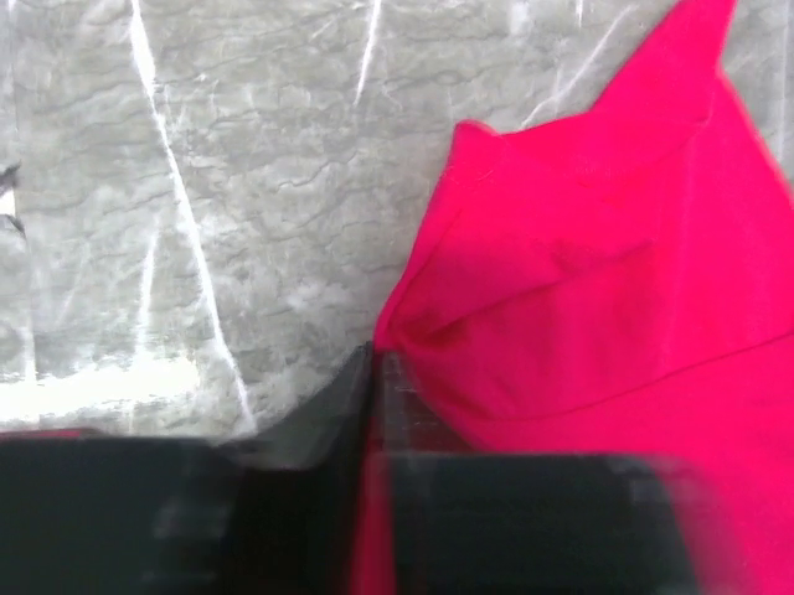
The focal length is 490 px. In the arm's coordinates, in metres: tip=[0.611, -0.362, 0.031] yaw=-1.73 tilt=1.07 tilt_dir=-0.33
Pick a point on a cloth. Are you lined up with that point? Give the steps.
Cloth: pixel (591, 300)
Spot straight below the gripper: (371, 358)
Offset right in the image ≈ 0.085 m
Offset up in the image ≈ 0.025 m
Image right, in the arm's axes = (cos(yaw), sin(yaw)) = (cos(-1.73), sin(-1.73)) = (-0.159, -0.987)
Image up, in the arm's axes = (-sin(yaw), cos(yaw)) = (0.987, -0.159)
Move = offset right × image right + offset up × image up = 0.085 × (-0.159, -0.987) + 0.025 × (0.987, -0.159) = (0.011, -0.088) m
Goal = tip + move = (0.611, -0.362) + (0.011, -0.088) = (0.622, -0.450) m
Length of the move = √(0.011² + (-0.088)²) = 0.089 m
Lined up (within 0.02 m)? 0.089 ≥ 0.02, so no
